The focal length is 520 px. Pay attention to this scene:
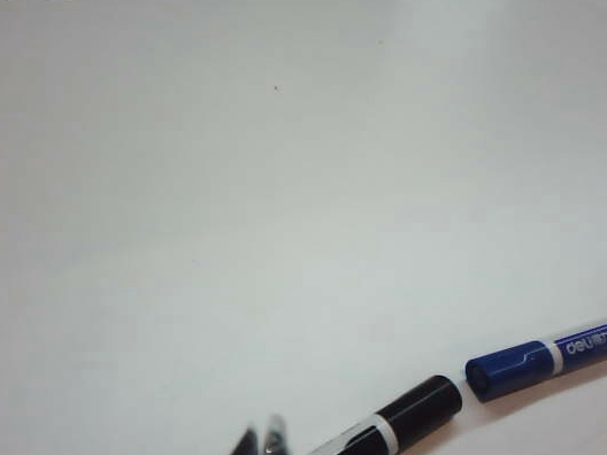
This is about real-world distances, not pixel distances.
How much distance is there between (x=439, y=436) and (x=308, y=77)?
0.268 meters

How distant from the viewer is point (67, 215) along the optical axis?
10.24 inches

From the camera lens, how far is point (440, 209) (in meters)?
0.280

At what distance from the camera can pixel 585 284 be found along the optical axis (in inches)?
9.72

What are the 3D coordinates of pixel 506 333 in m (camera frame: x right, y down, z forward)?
(0.087, 0.046, 0.223)

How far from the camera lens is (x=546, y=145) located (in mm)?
333

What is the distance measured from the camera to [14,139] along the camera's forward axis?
302mm

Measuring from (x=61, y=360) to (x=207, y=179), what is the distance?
121mm

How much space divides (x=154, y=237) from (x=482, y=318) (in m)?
0.157

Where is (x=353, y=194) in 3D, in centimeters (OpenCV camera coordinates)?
(2.7, -1.8, 28.5)

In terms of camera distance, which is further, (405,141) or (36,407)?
(405,141)

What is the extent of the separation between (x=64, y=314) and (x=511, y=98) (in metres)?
0.319

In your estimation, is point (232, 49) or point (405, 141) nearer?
point (405, 141)

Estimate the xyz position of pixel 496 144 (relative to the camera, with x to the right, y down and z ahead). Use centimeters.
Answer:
(12.2, -5.3, 33.0)

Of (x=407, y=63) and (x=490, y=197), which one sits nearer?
(x=490, y=197)

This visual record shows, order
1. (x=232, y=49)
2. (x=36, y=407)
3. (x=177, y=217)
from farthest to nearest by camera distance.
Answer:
(x=232, y=49)
(x=177, y=217)
(x=36, y=407)

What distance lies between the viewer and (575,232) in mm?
273

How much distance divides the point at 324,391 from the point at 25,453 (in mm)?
105

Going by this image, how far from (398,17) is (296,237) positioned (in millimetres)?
292

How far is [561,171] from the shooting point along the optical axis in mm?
312

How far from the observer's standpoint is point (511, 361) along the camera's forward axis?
0.197 metres

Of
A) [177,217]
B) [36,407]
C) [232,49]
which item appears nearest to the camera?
[36,407]

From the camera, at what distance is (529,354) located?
0.656 feet
